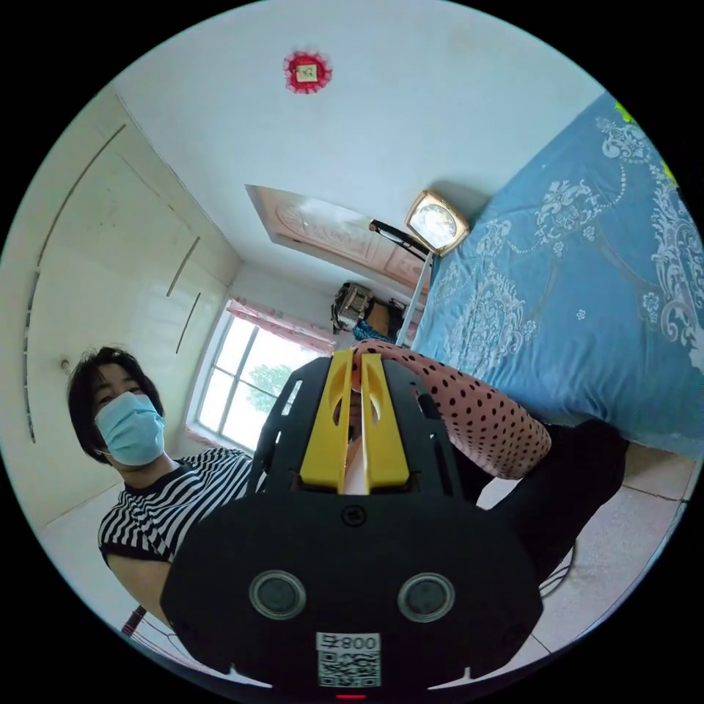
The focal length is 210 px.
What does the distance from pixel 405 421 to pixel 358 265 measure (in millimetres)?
2430

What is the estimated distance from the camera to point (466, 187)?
0.738 meters

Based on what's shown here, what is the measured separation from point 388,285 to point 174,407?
3893mm

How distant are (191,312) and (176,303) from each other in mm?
373

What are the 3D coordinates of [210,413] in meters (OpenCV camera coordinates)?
(-2.770, 1.064, 3.294)

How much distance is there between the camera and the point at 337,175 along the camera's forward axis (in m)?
0.981

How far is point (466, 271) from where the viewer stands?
2.767ft

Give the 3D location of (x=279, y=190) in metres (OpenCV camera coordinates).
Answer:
(-0.631, -1.395, 1.315)

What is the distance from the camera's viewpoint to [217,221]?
6.300 ft

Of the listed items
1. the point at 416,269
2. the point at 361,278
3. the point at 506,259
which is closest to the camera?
the point at 506,259

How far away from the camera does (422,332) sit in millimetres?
1136

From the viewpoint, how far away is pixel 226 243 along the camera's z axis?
8.005 feet

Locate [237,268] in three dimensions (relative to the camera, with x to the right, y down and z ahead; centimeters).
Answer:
(-205.0, -155.3, 303.9)

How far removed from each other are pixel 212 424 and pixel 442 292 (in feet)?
14.028

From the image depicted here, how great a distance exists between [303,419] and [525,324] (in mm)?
575

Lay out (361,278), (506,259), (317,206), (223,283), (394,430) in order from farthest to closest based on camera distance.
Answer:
(223,283) > (361,278) > (317,206) > (506,259) > (394,430)

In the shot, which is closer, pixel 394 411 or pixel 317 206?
pixel 394 411

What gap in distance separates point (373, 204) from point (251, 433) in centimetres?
384.4

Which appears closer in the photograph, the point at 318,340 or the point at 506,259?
the point at 506,259

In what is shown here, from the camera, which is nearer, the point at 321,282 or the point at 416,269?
the point at 416,269

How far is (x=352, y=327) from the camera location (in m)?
2.774

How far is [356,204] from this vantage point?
121.0cm

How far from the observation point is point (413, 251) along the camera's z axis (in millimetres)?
1473
